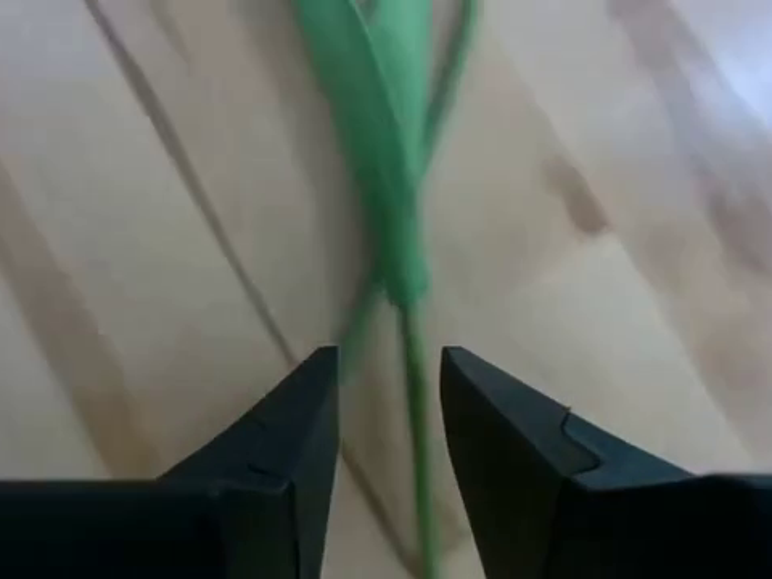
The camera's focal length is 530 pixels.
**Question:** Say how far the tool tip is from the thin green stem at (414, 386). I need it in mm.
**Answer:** Around 11 mm.

